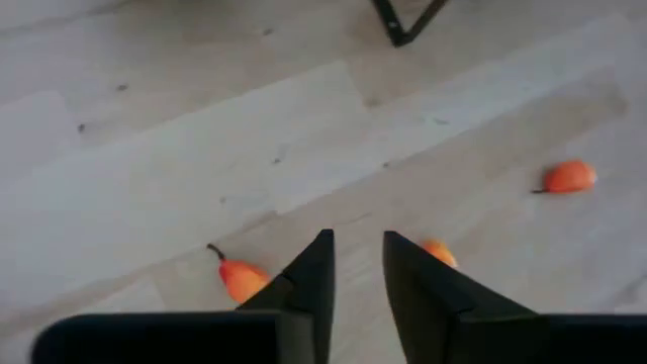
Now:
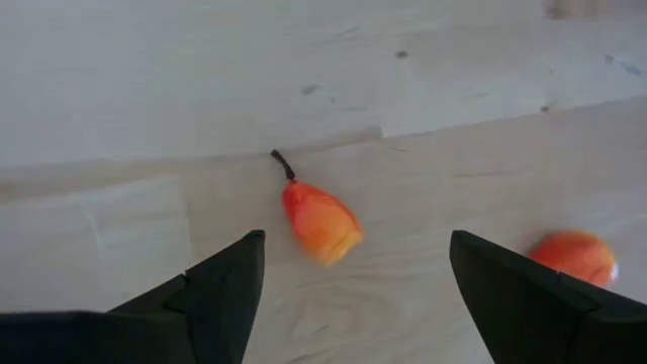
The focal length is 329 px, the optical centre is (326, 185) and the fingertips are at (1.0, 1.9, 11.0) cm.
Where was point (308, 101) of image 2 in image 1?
[222, 207]
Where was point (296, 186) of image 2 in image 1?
[226, 264]
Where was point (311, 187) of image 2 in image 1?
[234, 261]
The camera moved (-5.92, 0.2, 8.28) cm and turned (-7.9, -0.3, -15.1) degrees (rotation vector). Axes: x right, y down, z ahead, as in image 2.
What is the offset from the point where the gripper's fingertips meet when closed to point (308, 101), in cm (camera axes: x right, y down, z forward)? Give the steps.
Match in image 1: (222, 207)
Lens distortion: small
Without the rotation = (222, 207) rotated by (7.9, 0.3, 15.1) degrees = (227, 134)
Shift in x = 227 - 308 = -81 px
Pixels from centre = 227 - 326 = -99 px
Depth = (focal length * move right - pixels from centre * move ahead) / shift = (329 * (-5.92) - (-99) * 8.28) / (-81) = (-1947.68 - (-819.72)) / (-81) = -1127.96 / (-81) = 13.9 cm
Right of the camera = (x - centre x) * depth / focal length = (308 - 326) * 13.9 / 329 = -0.8 cm
Down from the camera = (y - centre y) * depth / focal length = (101 - 185) * 13.9 / 329 = -3.5 cm
From the fingertips = (right, down, depth) - fingertips = (-0.8, -3.5, 13.9) - (1.0, 1.9, 11.0) = (-1.8, -5.4, 2.9) cm
Between the fingers? no
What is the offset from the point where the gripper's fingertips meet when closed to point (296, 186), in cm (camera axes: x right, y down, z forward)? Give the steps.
Match in image 1: (226, 264)
Lens distortion: small
Without the rotation = (226, 264) rotated by (7.9, 0.3, 15.1) degrees = (219, 190)
Shift in x = 219 - 296 = -77 px
Pixels from centre = 219 - 326 = -107 px
Depth = (focal length * move right - pixels from centre * move ahead) / shift = (329 * (-5.92) - (-107) * 8.28) / (-77) = (-1947.68 - (-885.96)) / (-77) = -1061.72 / (-77) = 13.8 cm
Right of the camera = (x - centre x) * depth / focal length = (296 - 326) * 13.8 / 329 = -1.3 cm
Down from the camera = (y - centre y) * depth / focal length = (186 - 185) * 13.8 / 329 = 0.0 cm
From the fingertips = (right, down, depth) - fingertips = (-1.3, 0.0, 13.8) - (1.0, 1.9, 11.0) = (-2.3, -1.9, 2.8) cm
Between the fingers? no
